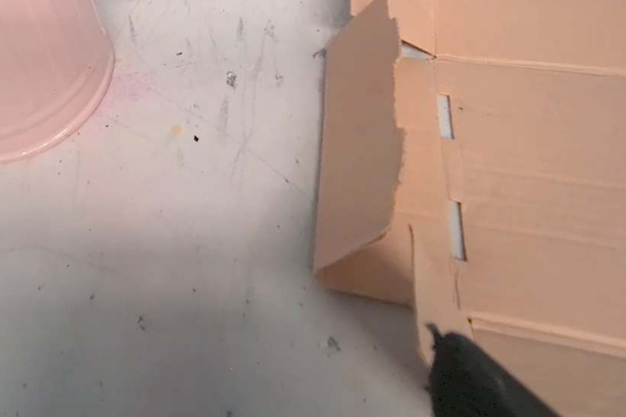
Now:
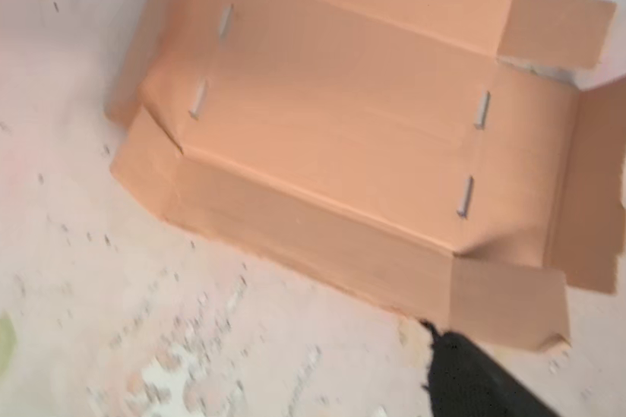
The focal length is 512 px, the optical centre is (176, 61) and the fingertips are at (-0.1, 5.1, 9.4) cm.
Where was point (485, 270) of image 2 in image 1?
out of view
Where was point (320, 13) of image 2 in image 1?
[576, 83]
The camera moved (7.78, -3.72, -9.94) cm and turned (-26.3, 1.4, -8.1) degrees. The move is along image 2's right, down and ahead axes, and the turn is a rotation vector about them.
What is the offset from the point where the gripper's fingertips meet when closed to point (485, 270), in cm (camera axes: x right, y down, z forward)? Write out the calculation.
Same point in image 1: out of view, so can't triangulate
Estimated depth ≈ 25.0 cm
Right of the camera ≈ 15.2 cm
Down from the camera ≈ 9.4 cm
From the fingertips = (right, down, depth) − fingertips = (15.2, 9.4, 25.0) − (-0.1, 5.1, 9.4) = (15.3, 4.3, 15.6) cm
Between the fingers? no
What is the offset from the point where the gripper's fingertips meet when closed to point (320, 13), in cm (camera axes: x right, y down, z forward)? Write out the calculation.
Same point in image 1: (576, 83)
Lens distortion: small
Without the rotation = (576, 83) rotated by (26.3, -1.4, 8.1) degrees = (590, -101)
Shift in x = 590 − 320 = 270 px
Pixels from centre = 590 − 176 = 414 px
Depth = (focal length × move right − pixels from centre × move ahead) / shift = (512 × 7.78 − 414 × (-9.94)) / 270 = (3983.36 − (-4115.16)) / 270 = 8098.52 / 270 = 30.0 cm
Right of the camera ≈ 8.5 cm
Down from the camera ≈ -2.6 cm
From the fingertips = (right, down, depth) − fingertips = (8.5, -2.6, 30.0) − (-0.1, 5.1, 9.4) = (8.6, -7.7, 20.6) cm
Between the fingers? no
